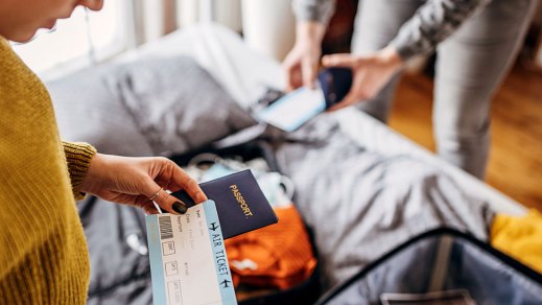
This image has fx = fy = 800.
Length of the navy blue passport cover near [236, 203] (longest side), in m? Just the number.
0.134
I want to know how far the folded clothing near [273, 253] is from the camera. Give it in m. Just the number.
1.448
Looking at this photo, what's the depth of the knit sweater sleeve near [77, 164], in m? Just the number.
1.015
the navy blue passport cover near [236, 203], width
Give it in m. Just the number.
0.090
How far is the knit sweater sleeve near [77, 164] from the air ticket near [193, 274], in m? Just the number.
0.211
